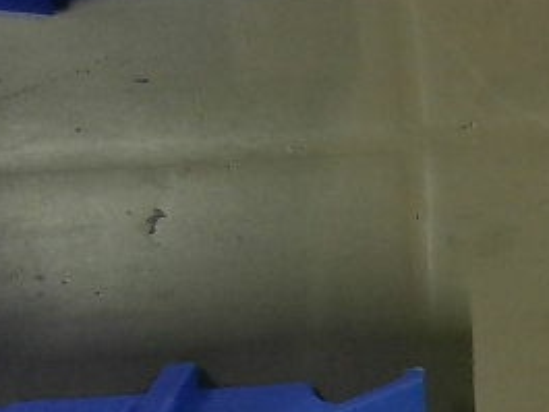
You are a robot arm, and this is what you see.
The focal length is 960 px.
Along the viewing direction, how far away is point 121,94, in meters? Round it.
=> 0.42 meters.
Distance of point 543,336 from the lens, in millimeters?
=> 416 millimeters.
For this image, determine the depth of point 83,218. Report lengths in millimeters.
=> 430 millimeters.
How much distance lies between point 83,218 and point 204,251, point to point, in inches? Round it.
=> 2 inches.
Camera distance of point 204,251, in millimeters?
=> 427 millimeters.
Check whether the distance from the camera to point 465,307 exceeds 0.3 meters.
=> Yep.
